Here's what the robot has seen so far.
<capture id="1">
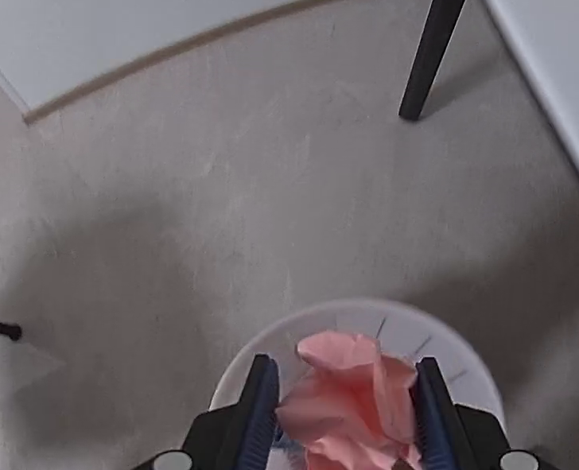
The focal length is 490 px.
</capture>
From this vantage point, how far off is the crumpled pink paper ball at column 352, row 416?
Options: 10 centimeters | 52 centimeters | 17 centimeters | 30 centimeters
10 centimeters

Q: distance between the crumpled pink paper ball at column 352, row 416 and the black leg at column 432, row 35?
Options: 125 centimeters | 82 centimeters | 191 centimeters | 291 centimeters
82 centimeters

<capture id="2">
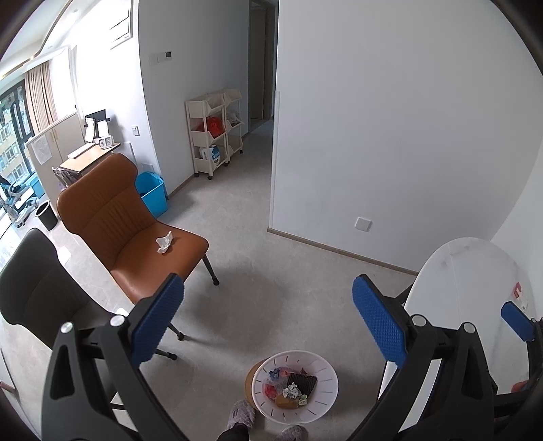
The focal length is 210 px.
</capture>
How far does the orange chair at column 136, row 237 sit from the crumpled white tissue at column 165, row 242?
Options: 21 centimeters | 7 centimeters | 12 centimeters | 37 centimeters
21 centimeters

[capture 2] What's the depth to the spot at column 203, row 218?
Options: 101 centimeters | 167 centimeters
167 centimeters

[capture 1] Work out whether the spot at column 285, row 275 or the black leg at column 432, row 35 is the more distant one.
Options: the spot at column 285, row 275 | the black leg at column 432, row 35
the spot at column 285, row 275

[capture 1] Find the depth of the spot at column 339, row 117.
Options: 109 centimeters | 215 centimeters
109 centimeters

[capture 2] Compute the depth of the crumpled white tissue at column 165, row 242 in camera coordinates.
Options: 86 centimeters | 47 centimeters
86 centimeters

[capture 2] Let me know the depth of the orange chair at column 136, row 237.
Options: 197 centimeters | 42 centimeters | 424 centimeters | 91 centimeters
91 centimeters

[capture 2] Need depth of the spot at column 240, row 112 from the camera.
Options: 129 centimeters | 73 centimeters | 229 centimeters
229 centimeters

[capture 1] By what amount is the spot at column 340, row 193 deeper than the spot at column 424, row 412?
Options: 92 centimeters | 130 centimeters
92 centimeters

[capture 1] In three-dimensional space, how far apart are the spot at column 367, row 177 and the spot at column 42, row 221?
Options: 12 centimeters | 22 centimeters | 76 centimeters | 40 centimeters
76 centimeters

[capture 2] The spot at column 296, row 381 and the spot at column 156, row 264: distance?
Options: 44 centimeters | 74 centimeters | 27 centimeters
74 centimeters

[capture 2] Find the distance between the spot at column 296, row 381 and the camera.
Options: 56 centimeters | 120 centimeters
56 centimeters

